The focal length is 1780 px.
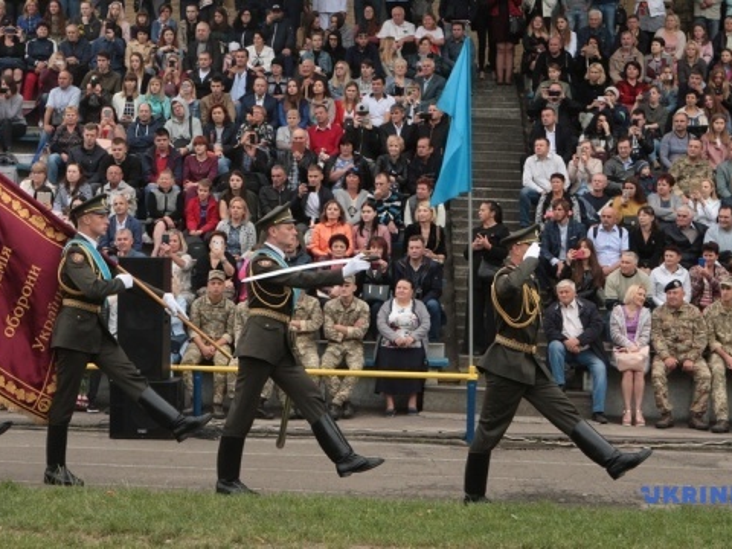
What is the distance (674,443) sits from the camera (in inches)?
654

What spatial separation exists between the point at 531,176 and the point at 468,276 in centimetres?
282

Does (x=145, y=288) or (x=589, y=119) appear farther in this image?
(x=589, y=119)

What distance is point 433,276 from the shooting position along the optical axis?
19.2 m

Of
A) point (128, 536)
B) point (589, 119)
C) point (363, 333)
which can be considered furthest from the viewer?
point (589, 119)

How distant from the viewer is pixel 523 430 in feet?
56.1

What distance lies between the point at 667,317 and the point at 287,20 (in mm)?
9116

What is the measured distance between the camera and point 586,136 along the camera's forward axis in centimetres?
2200

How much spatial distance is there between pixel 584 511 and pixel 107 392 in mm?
7629

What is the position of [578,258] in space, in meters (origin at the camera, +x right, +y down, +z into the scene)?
(2.27, -0.17, 19.00)

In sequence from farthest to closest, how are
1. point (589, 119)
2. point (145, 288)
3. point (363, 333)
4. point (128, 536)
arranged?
1. point (589, 119)
2. point (363, 333)
3. point (145, 288)
4. point (128, 536)

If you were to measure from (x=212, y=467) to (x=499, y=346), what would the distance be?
3.10 meters

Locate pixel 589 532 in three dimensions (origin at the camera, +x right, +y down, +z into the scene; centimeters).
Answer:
(140, 162, 1115)

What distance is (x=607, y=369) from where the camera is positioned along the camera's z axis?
18.3 metres

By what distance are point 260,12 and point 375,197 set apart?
6.14 meters

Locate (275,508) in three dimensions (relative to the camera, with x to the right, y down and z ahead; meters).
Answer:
(-0.59, 1.53, 11.63)

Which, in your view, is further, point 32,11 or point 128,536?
point 32,11

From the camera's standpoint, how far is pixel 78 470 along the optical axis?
46.9 feet

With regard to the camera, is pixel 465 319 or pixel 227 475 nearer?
pixel 227 475

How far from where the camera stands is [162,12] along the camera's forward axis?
25641mm

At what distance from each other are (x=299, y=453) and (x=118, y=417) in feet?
6.15

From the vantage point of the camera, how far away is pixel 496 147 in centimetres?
2350

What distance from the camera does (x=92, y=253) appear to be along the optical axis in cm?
1310
